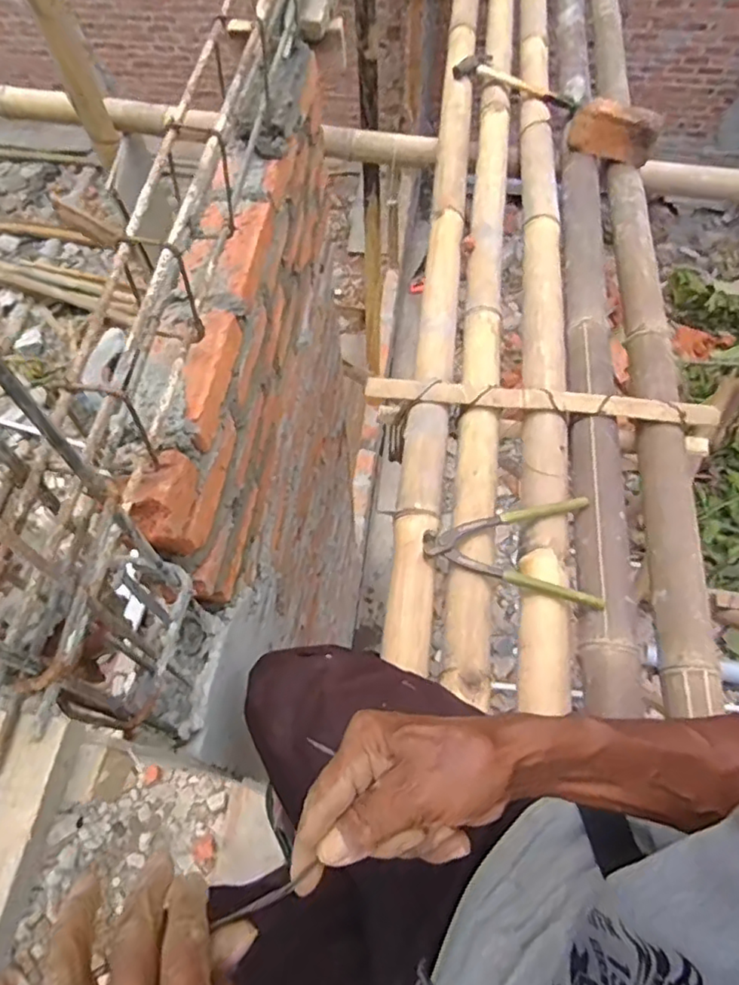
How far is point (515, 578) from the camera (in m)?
0.727
